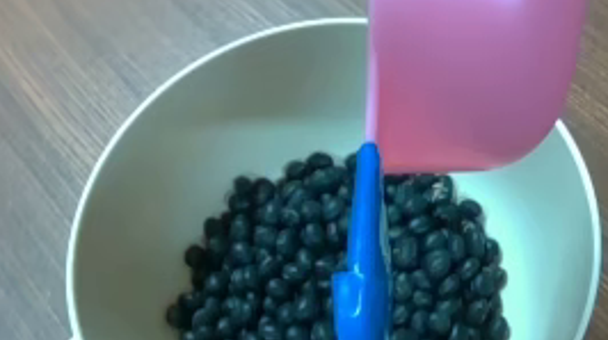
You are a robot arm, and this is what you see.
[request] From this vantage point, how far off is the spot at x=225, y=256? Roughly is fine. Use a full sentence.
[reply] The spot at x=225, y=256 has a depth from the camera of 0.29 m.
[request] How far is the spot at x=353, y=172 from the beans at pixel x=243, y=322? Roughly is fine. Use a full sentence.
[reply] A straight line from the spot at x=353, y=172 to the beans at pixel x=243, y=322 would be 0.08 m long.
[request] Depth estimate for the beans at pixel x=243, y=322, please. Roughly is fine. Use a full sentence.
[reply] The distance between the lens and the beans at pixel x=243, y=322 is 0.27 m.
